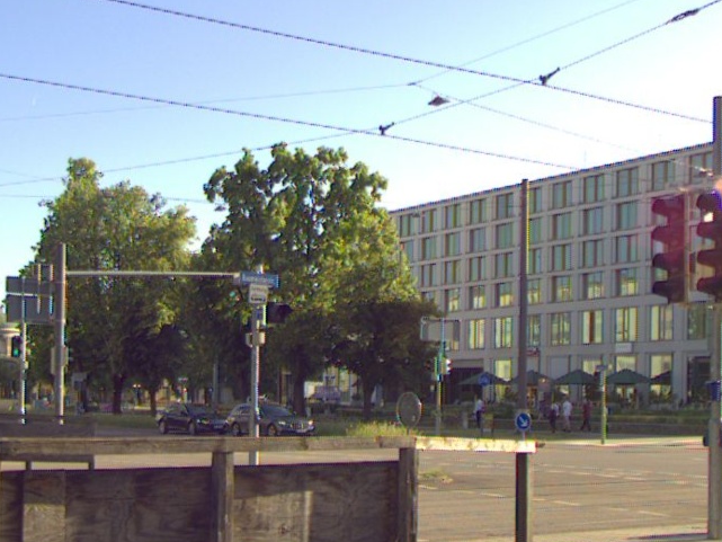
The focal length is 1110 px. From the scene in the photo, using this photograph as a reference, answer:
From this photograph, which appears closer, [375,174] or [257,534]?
[257,534]

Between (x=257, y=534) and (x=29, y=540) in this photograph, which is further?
(x=257, y=534)

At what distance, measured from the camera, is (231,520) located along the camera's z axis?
646 cm

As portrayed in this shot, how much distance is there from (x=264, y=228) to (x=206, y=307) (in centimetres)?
678

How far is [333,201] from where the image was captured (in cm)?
6833

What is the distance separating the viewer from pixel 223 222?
236 ft

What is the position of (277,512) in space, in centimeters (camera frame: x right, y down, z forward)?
(-51, 141, 666)

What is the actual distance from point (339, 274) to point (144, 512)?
5372 centimetres

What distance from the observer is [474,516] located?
13386 millimetres

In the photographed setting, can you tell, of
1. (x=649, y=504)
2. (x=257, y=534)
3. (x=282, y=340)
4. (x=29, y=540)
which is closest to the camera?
(x=29, y=540)

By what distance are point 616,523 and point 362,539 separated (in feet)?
19.9

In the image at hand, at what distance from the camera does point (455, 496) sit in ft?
51.5

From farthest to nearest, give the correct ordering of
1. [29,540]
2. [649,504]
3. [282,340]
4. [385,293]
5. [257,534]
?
[282,340] → [385,293] → [649,504] → [257,534] → [29,540]

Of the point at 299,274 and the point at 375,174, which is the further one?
the point at 375,174

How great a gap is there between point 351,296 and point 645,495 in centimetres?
4307

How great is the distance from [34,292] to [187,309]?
36.5m

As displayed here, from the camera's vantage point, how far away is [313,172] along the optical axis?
223ft

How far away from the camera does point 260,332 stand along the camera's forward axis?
7088cm

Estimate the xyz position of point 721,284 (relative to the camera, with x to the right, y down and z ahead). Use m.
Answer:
(3.47, 0.16, 11.49)

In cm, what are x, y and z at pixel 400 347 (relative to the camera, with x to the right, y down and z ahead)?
(192, 398, 5974)

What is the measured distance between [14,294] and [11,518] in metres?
29.6

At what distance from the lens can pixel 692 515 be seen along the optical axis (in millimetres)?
13450

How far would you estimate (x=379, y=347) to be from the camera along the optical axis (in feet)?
200
